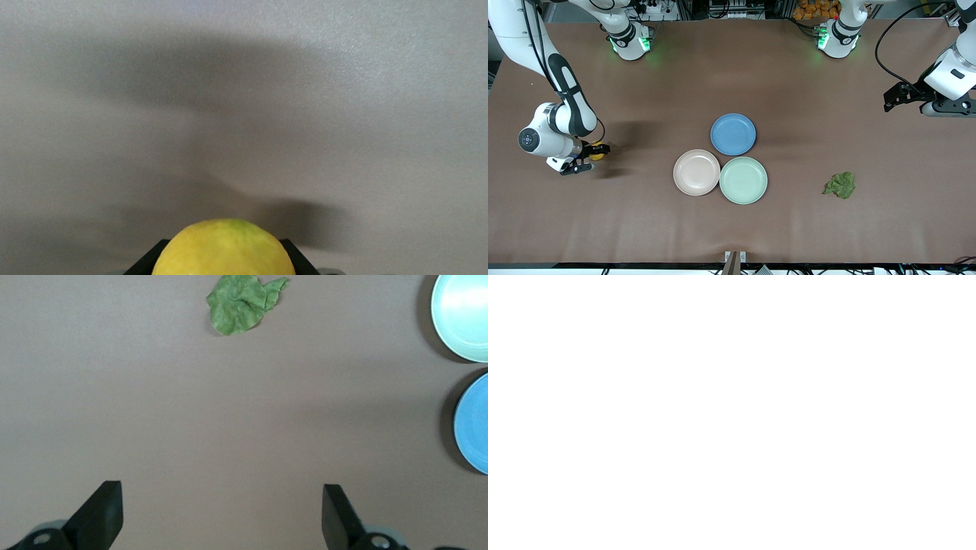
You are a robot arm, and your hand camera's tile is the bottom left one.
Determine the displacement, expressed in the gripper frame, that brings the fingertips to the lettuce at column 244, row 301.
right by 0.01 meters / up by 0.14 meters / forward by 0.42 meters
